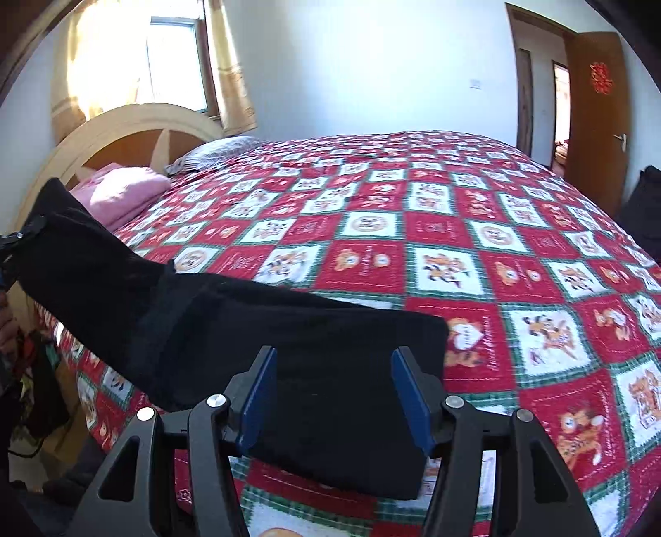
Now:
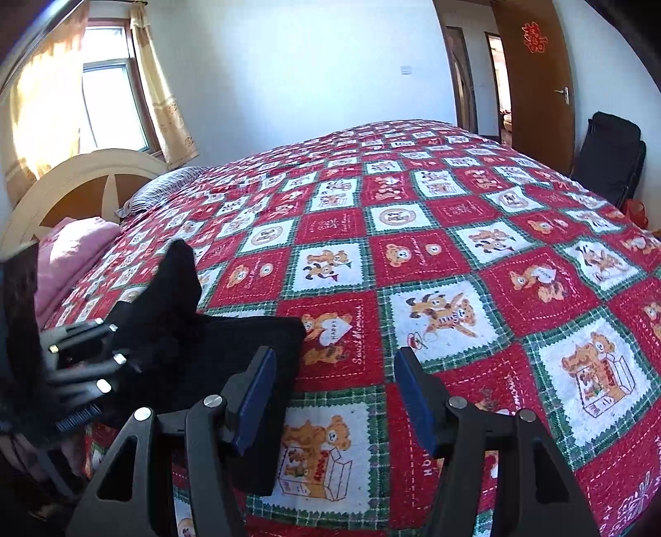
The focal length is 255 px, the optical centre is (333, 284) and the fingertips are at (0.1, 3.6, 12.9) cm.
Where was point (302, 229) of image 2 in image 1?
[409, 227]
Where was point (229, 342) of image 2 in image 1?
[391, 335]
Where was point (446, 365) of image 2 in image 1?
[558, 379]
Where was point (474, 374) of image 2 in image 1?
[578, 388]
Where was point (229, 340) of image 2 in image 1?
[391, 332]
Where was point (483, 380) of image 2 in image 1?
[583, 393]
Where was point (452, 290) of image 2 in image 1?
[556, 316]
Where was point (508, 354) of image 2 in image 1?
[599, 375]
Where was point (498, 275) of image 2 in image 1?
[587, 311]
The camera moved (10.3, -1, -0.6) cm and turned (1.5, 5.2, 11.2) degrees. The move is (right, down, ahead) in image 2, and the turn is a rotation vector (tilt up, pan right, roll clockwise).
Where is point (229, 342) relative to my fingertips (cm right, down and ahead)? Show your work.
Same point in image 1: (391, 335)
Lens distortion: too large to triangulate
Estimated depth ≈ 18.7 cm
Right of the camera ≈ -8.2 cm
Down from the camera ≈ 4.6 cm
Offset = (right, down, depth) − fingertips = (-8.2, 4.6, 18.7) − (0.1, 3.6, 12.9) = (-8.3, 1.0, 5.8) cm
Would closing now pinch that exact spot? no
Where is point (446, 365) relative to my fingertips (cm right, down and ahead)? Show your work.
Same point in image 1: (558, 379)
Lens distortion: too large to triangulate
Estimated depth ≈ 15.0 cm
Right of the camera ≈ 7.5 cm
Down from the camera ≈ 5.4 cm
Offset = (right, down, depth) − fingertips = (7.5, 5.4, 15.0) − (0.1, 3.6, 12.9) = (7.4, 1.8, 2.1) cm
Would closing now pinch that exact spot? no
